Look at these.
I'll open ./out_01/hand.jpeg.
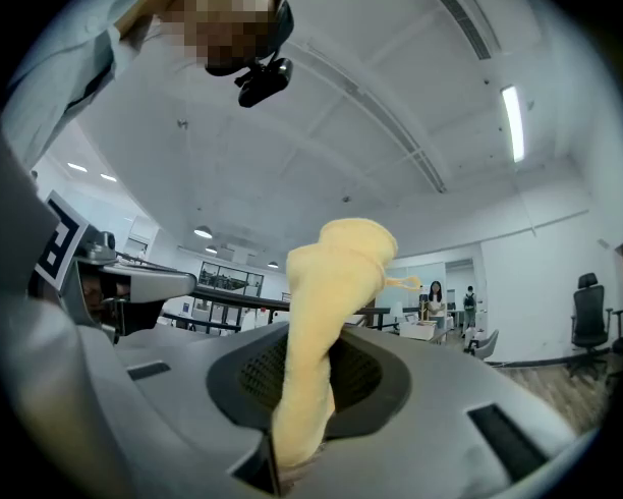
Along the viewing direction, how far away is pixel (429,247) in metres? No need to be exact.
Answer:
About 2.6 m.
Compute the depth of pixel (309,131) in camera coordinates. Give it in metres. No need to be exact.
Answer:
About 2.1 m.
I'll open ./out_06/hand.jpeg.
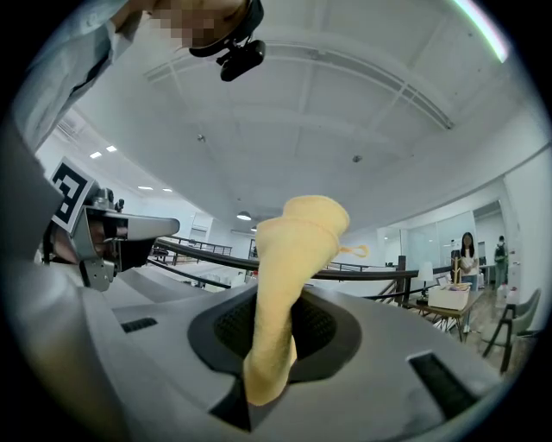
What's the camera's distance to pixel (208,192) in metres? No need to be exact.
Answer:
About 4.2 m.
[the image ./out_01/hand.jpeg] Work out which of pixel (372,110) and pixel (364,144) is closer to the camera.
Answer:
Pixel (372,110).
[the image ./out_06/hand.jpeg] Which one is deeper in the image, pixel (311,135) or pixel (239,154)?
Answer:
Pixel (239,154).
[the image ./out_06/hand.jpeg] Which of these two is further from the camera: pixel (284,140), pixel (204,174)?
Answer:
Pixel (204,174).
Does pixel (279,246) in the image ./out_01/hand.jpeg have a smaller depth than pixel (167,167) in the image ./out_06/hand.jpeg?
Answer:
No.
